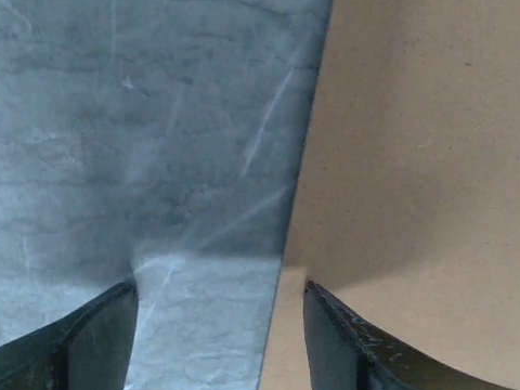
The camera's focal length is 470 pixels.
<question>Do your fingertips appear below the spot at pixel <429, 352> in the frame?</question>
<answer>No.</answer>
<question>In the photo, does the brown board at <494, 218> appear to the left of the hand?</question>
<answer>No.</answer>
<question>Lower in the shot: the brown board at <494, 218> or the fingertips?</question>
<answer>The fingertips are lower in the shot.</answer>
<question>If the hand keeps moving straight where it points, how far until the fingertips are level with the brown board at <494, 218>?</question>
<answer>In the gripper's forward direction, the gap from the tips to the brown board at <494, 218> measures 15 millimetres.</answer>
